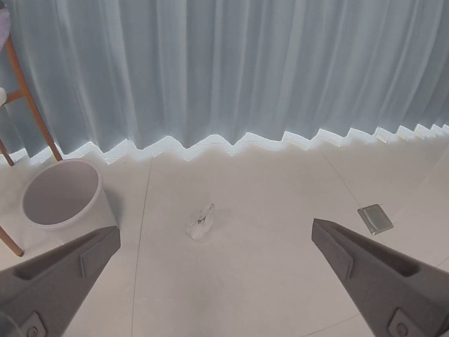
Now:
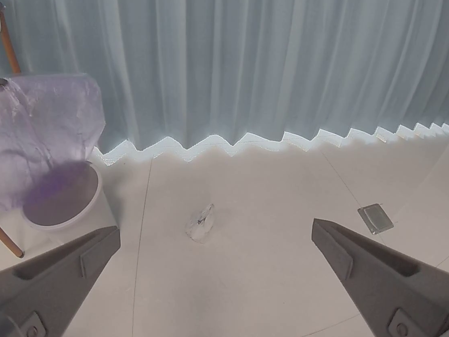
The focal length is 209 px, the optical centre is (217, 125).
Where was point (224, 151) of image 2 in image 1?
[224, 150]
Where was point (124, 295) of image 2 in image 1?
[124, 294]
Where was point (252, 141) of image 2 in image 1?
[252, 140]
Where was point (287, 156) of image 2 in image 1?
[287, 156]
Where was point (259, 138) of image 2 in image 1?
[259, 138]
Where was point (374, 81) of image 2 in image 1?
[374, 81]
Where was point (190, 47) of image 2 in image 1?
[191, 47]
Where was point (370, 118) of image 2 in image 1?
[369, 118]
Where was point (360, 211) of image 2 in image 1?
[360, 211]
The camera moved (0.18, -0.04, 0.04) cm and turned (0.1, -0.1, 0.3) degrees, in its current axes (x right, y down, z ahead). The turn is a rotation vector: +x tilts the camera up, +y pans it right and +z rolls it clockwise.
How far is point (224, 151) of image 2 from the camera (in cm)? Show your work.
Same point in image 1: (224, 150)
Lens distortion: small
Corrected for the turn = (224, 150) rotated by (-0.1, 0.1, -0.3) degrees = (224, 150)
Disparity in y = 150 - 151 = -1 px, too small to triangulate
Estimated depth ~ 89.0 cm
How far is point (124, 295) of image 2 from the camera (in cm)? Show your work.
Same point in image 1: (124, 294)
Lens distortion: too large to triangulate
Estimated depth ~ 42.1 cm
